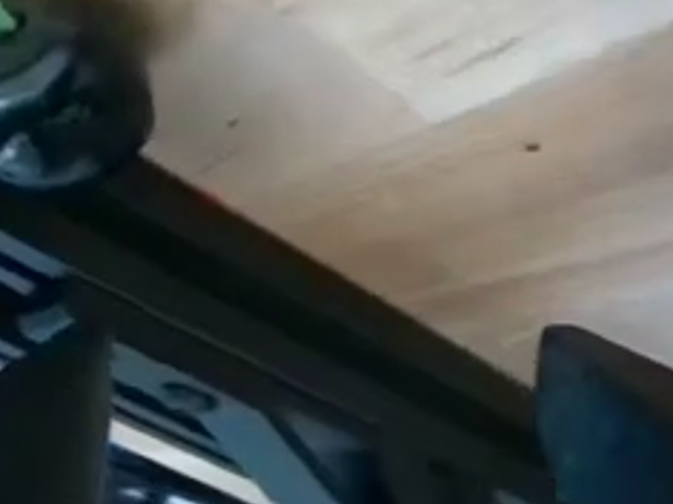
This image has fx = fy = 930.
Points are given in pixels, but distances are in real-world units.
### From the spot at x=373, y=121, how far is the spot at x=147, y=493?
1.325 metres

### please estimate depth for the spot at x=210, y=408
0.143 metres

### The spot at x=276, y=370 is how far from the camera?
0.144 metres

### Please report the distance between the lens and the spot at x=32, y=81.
0.095 metres

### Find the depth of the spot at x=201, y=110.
0.123 metres

